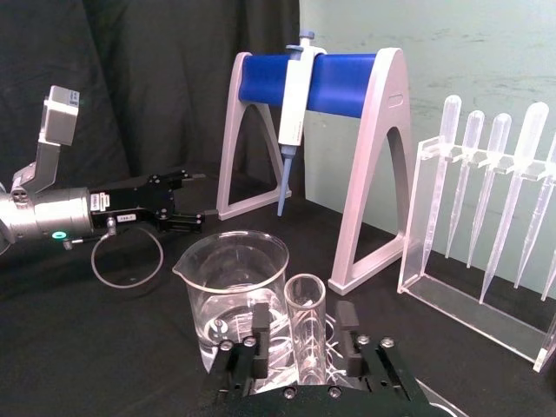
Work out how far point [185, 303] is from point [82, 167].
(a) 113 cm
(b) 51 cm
b
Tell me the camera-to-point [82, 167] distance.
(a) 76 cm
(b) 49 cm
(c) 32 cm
a
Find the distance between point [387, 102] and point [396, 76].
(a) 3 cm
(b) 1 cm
a
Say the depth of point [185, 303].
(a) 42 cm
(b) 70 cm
a
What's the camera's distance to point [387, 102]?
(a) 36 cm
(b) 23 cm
a
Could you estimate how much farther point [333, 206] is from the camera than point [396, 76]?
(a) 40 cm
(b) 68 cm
b
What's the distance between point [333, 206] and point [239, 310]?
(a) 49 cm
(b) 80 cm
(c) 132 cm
b
